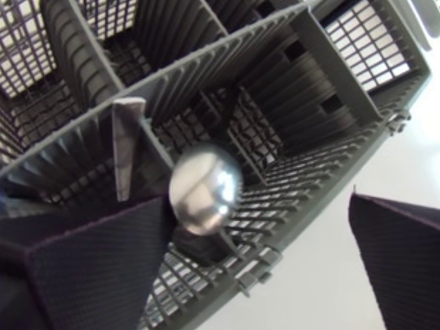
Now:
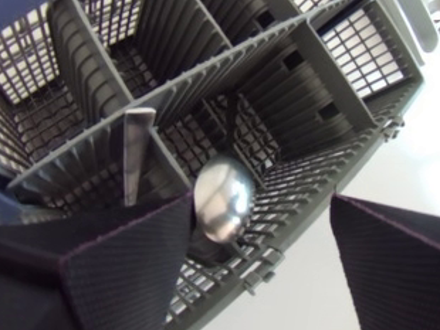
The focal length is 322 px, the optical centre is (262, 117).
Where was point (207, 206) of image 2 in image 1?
moved
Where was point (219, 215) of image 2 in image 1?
moved
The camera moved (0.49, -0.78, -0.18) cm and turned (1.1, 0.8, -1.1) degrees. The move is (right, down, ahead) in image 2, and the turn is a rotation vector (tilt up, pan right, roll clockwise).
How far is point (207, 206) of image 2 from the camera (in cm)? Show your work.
Same point in image 1: it moved, so can't triangulate
Depth ≈ 11.0 cm
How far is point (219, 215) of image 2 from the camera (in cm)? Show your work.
Same point in image 1: it moved, so can't triangulate
Depth ≈ 11.0 cm
